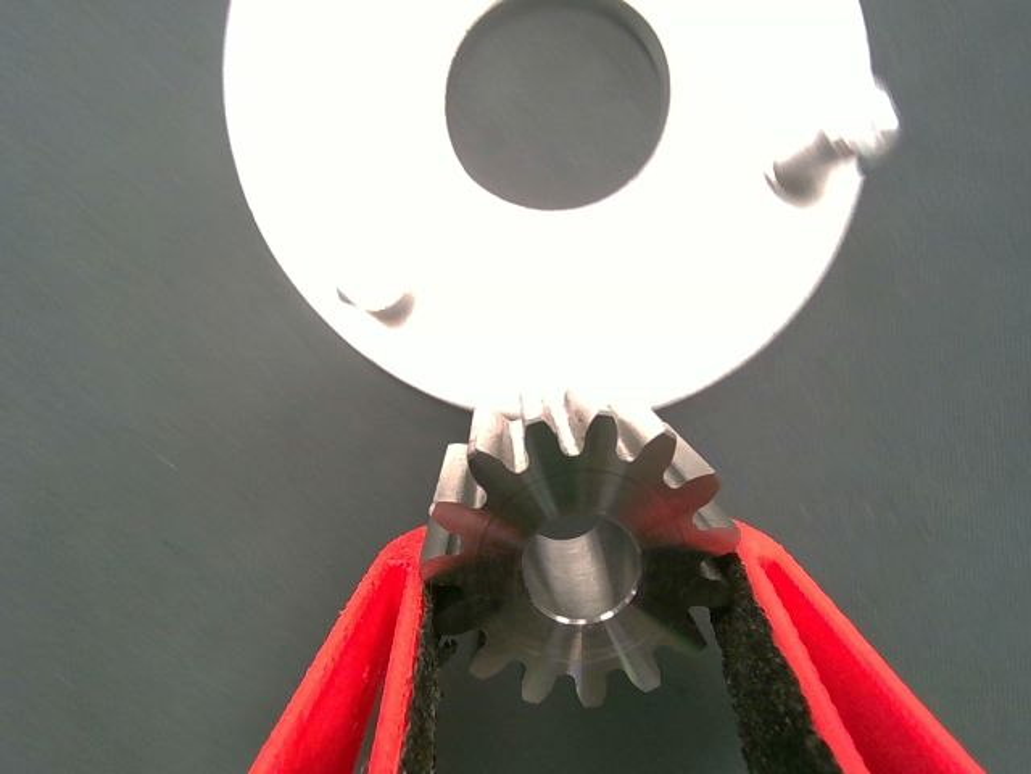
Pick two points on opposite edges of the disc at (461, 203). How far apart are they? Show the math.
True size ≈ 13.4 cm
Endpoints: (248, 203), (856, 203)
Size in the image = 856 - 248 = 608 px
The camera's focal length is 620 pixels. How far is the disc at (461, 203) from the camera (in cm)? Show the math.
Distance = focal length * true size / size in the image = 620 * 13.4 / 608 = 13.7 cm
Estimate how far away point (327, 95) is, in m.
0.131
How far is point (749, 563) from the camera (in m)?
0.078
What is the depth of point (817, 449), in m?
0.147
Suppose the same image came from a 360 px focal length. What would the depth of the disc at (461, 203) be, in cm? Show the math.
Distance = focal length * true size / size in the image = 360 * 13.4 / 608 = 7.9 cm
